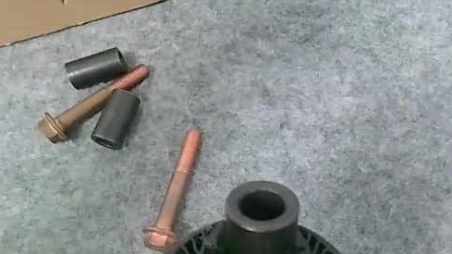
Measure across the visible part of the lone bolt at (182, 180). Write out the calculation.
Physical span ~ 7.3 cm
Opposite edges: (153, 248), (201, 137)
Span in pixels = sqrt((201 - 153)**2 + (248 - 137)**2) = 121 px
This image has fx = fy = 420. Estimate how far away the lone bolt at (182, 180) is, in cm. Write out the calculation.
Depth = focal length * physical span / span in pixels = 420 * 7.3 / 121 = 25.3 cm
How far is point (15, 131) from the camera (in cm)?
26.8
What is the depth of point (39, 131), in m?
0.27
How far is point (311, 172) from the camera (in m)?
0.26
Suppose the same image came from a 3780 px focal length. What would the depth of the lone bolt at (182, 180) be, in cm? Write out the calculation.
Depth = focal length * physical span / span in pixels = 3780 * 7.3 / 121 = 228.0 cm
